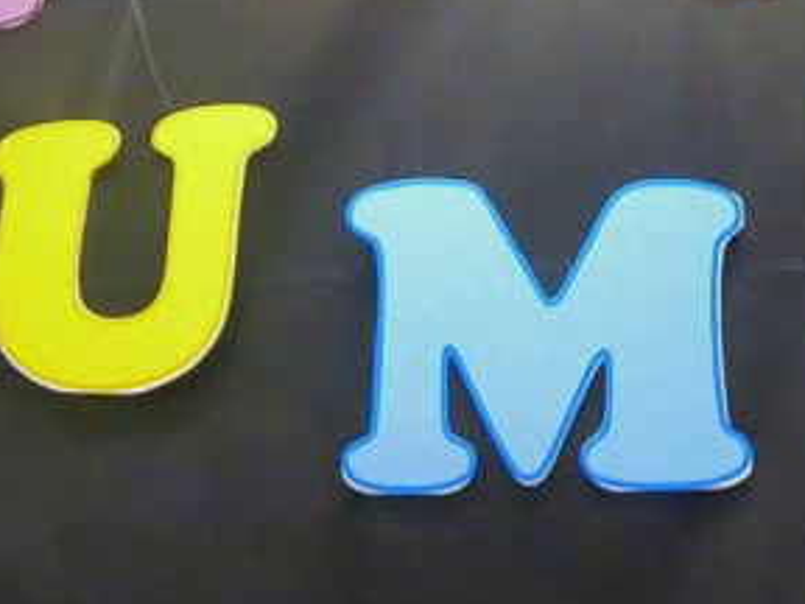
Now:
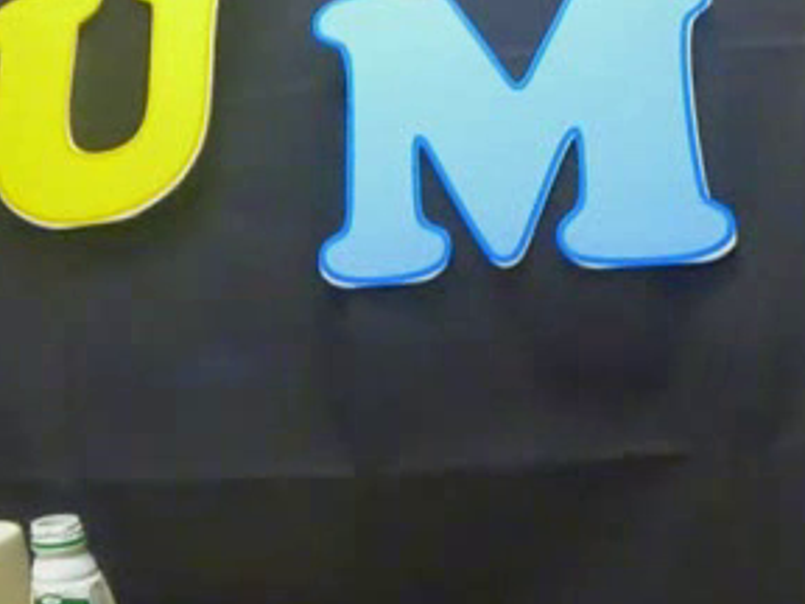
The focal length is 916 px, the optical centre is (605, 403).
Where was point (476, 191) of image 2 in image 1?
[503, 407]
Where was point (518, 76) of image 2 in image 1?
[551, 292]
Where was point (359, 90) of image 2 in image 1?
[390, 291]
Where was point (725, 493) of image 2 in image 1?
out of view
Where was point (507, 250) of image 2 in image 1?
[531, 469]
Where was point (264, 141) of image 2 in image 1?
[287, 327]
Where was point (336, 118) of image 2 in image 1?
[365, 317]
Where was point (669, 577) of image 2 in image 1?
out of view
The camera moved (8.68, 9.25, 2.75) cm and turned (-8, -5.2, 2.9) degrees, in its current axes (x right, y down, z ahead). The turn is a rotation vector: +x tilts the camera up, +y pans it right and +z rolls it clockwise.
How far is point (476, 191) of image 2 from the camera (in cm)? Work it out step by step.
In image 1: (503, 407)
Lens distortion: too large to triangulate
Depth by eye ~ 73.0 cm
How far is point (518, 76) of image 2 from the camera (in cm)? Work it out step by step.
In image 1: (551, 292)
Lens distortion: too large to triangulate
Depth by eye ~ 72.3 cm
